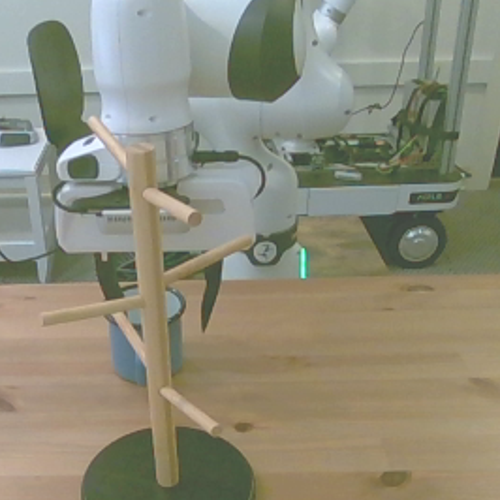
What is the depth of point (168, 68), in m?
0.62
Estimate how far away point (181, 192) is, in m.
0.70
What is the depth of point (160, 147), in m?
0.66
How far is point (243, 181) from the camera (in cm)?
69.4
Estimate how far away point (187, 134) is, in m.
0.67
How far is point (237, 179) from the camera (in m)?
0.69
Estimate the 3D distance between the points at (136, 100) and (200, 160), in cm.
9.0
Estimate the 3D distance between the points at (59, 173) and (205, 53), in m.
0.17
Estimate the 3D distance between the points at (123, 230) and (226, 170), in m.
0.12
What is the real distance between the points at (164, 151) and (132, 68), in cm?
7.7
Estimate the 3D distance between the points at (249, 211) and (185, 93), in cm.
12.5
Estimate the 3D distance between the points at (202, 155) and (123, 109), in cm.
9.1
